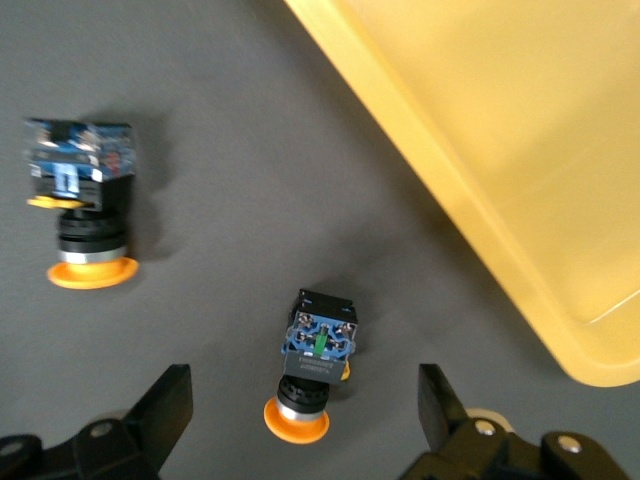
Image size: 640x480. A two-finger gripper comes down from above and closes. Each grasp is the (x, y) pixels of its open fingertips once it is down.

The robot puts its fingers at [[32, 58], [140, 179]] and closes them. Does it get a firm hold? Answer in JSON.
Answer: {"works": false, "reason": "slips"}

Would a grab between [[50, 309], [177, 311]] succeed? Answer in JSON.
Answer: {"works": false, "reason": "misses"}

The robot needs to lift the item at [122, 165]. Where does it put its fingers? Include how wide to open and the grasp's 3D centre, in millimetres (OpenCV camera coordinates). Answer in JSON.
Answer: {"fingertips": [[29, 214], [173, 199]], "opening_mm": 75, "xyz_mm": [-114, -18, 197]}

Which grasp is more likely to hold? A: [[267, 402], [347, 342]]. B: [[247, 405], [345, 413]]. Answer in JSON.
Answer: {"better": "B", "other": "finger_hits_object"}

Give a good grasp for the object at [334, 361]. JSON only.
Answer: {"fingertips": [[262, 348], [354, 365]]}

